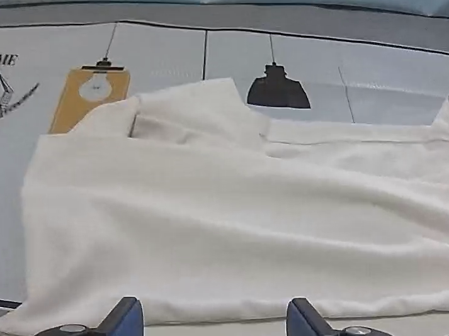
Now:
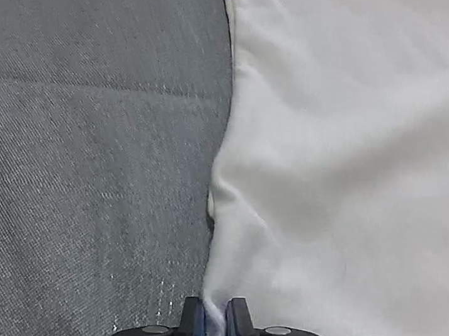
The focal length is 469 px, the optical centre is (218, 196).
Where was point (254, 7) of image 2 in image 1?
out of view
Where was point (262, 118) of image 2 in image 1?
out of view
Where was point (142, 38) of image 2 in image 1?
out of view
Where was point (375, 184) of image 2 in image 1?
out of view
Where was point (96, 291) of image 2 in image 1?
out of view
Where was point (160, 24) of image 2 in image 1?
out of view
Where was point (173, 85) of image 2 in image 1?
out of view
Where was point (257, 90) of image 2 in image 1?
out of view
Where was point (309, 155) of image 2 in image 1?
out of view
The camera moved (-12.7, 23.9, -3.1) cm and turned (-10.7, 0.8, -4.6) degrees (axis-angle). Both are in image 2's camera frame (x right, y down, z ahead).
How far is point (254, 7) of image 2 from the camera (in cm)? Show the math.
In image 1: out of view, so can't triangulate
Depth: about 25.7 cm
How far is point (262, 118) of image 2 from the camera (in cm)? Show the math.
In image 1: out of view, so can't triangulate
Depth: about 22.2 cm
